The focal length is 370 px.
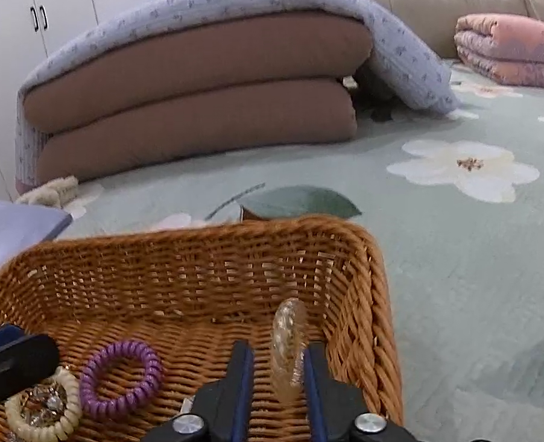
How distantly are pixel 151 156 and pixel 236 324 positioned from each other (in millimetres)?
450

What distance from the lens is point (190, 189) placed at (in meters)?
0.485

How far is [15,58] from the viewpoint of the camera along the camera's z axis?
117.4 centimetres

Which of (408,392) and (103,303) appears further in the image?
(103,303)

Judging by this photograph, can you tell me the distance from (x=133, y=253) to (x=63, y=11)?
6.122 feet

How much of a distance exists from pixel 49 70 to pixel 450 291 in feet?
2.283

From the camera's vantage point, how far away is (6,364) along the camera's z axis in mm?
103

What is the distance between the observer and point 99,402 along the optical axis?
0.163m

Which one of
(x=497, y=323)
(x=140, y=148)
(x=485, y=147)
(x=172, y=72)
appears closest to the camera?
(x=497, y=323)

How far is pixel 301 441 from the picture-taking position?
151 mm

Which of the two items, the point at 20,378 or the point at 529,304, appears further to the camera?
the point at 529,304

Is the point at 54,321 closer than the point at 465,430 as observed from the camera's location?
No

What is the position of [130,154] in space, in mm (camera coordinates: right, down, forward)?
(-242, -117, 598)

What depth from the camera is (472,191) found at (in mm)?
352

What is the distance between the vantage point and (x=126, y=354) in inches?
7.73

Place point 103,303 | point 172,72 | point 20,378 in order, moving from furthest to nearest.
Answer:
point 172,72 > point 103,303 > point 20,378

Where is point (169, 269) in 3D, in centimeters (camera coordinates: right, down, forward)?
(-6.9, 3.2, 24.0)

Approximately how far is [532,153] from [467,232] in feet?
0.871

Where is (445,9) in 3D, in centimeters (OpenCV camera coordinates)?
(71.9, -91.5, 125.6)

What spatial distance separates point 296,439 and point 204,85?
0.530 metres

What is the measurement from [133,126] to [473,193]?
1.689 ft

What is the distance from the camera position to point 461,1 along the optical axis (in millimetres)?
1228

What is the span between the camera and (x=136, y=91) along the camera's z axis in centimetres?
55.9
